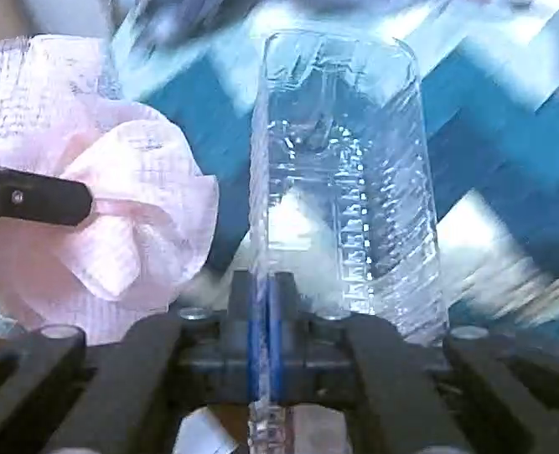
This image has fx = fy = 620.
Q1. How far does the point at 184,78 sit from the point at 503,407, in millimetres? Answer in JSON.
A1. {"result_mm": 657}

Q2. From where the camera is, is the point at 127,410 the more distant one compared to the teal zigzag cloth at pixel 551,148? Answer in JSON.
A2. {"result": false}

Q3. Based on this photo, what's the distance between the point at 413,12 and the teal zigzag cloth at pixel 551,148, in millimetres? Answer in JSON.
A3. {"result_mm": 256}

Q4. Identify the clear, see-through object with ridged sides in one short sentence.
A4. It is a transparent plastic container.

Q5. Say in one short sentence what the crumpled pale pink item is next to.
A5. The pale pink cloth is to the left of the clear plastic container.

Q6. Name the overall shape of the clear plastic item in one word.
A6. Rectangular

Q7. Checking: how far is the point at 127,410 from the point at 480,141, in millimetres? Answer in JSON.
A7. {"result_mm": 502}

